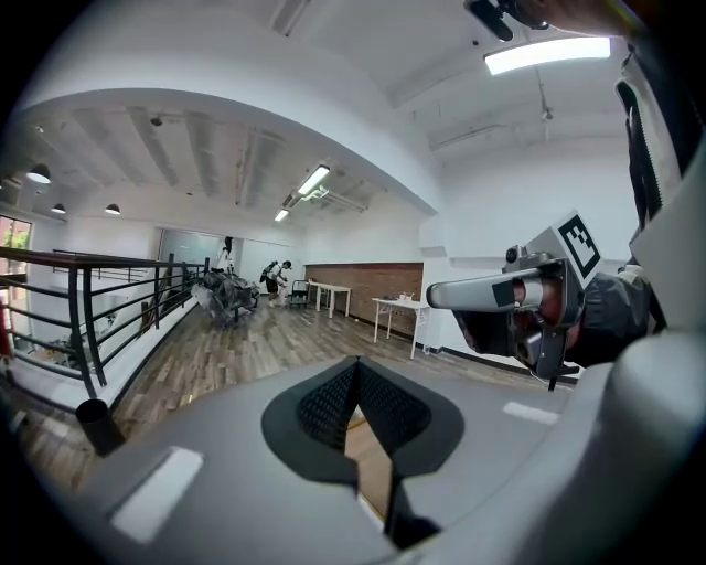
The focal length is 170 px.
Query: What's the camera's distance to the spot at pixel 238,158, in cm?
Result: 277
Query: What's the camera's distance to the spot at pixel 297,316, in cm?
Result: 379
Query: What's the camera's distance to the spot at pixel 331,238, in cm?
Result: 507
